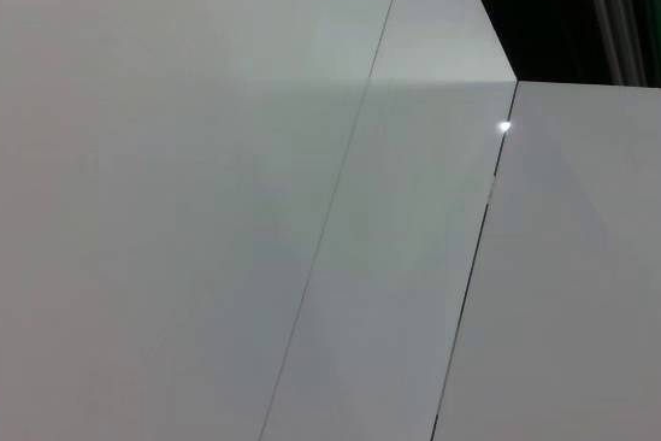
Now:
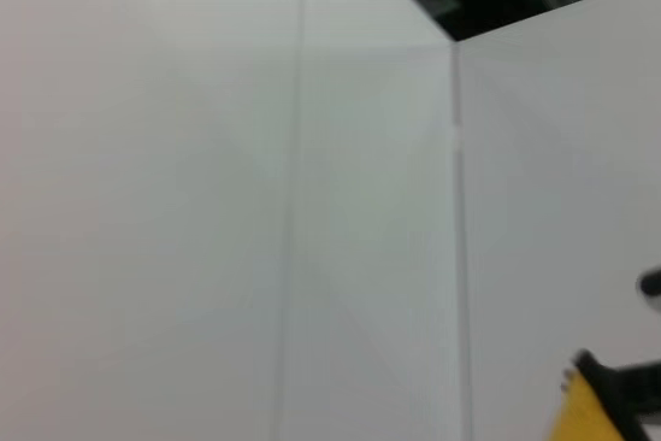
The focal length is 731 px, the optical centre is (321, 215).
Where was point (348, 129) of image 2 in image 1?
[389, 181]
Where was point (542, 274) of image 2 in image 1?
[537, 379]
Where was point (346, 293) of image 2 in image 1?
[335, 375]
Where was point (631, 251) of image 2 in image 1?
[639, 391]
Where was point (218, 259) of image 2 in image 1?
[214, 349]
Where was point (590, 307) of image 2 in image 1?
[577, 436]
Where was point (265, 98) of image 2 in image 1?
[315, 146]
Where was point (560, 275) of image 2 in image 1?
[556, 388]
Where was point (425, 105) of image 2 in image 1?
[470, 151]
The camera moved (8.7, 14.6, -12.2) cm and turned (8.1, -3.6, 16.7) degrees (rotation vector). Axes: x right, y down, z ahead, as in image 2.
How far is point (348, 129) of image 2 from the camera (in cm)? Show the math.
Same point in image 1: (389, 181)
Lens distortion: small
Without the rotation = (389, 181) rotated by (-8.1, 3.6, -16.7) degrees = (437, 258)
Shift in y = 258 − 129 = 129 px
Pixels from centre = 258 − 215 = 43 px
Depth = (focal length × move down − pixels from centre × move ahead) / shift = (731 × 14.6 − 43 × (-12.2)) / 129 = (10672.6 − (-524.6)) / 129 = 11197.2 / 129 = 86.8 cm
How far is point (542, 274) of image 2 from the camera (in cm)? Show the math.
Same point in image 1: (537, 379)
Lens distortion: small
Without the rotation = (537, 379) rotated by (-8.1, 3.6, -16.7) degrees = (653, 414)
Shift in y = 414 − 274 = 140 px
Pixels from centre = 414 − 215 = 199 px
Depth = (focal length × move down − pixels from centre × move ahead) / shift = (731 × 14.6 − 199 × (-12.2)) / 140 = (10672.6 − (-2427.8)) / 140 = 13100.4 / 140 = 93.6 cm
